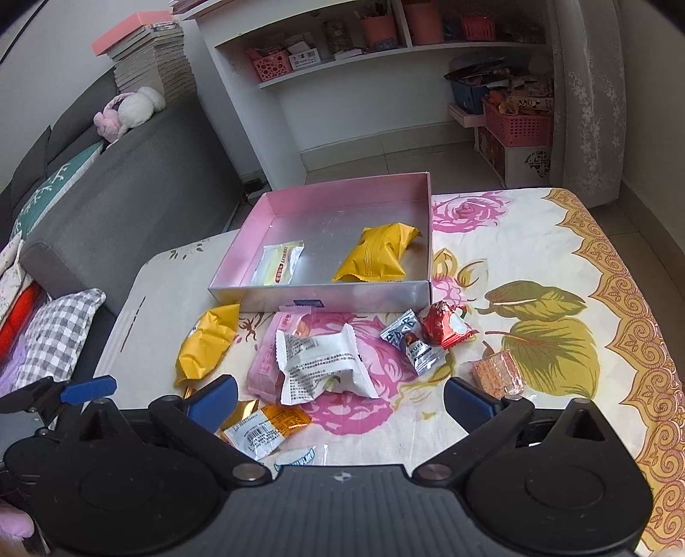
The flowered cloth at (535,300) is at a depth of 0.277 meters.
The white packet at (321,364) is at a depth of 0.254 meters.
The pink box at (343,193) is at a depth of 0.433 meters.
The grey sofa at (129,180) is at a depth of 0.584 meters.
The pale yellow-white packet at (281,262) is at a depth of 0.383 meters.
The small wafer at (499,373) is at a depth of 0.228 meters.
